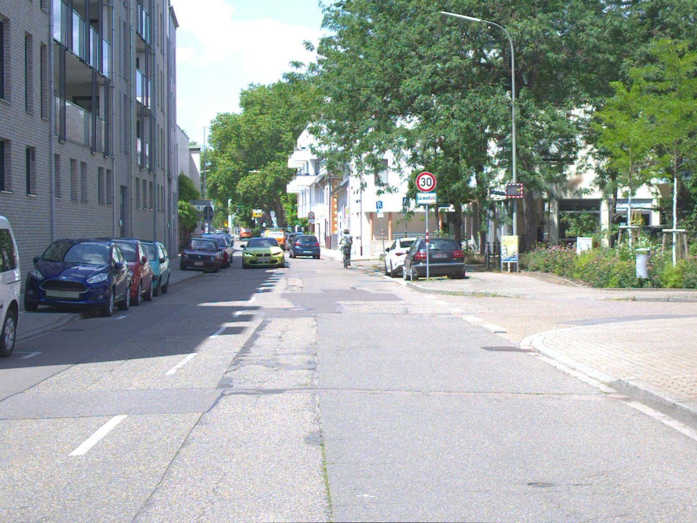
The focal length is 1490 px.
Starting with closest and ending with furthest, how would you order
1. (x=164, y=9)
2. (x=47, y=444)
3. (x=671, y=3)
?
(x=47, y=444), (x=671, y=3), (x=164, y=9)

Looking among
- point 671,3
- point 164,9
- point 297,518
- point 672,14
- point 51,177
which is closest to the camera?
point 297,518

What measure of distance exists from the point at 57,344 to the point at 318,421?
10.4 metres

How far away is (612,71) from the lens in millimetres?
53937

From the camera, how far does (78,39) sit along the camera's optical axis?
4422 centimetres

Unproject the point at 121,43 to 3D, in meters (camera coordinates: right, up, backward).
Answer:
(-8.25, 7.88, -54.42)

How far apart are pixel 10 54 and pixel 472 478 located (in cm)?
2734

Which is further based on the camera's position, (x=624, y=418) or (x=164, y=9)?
(x=164, y=9)

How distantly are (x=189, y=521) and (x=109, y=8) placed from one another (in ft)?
164

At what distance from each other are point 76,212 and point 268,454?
3417 cm

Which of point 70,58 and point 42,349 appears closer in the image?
point 42,349

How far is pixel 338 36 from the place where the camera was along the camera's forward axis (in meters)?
64.1

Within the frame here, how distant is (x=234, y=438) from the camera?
1116cm

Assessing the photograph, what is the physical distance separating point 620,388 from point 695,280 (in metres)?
22.1

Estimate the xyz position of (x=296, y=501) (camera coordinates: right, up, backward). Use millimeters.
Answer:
(-293, -1347, -8459)

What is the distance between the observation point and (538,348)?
68.1 feet

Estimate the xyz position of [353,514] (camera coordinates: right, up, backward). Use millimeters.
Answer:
(24, -1368, -8118)

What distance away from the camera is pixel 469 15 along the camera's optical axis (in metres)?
53.2

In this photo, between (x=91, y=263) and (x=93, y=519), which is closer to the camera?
(x=93, y=519)

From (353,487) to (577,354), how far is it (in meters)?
10.7

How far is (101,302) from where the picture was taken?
2866 cm

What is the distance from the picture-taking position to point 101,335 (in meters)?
23.5

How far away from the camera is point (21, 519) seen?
26.7ft
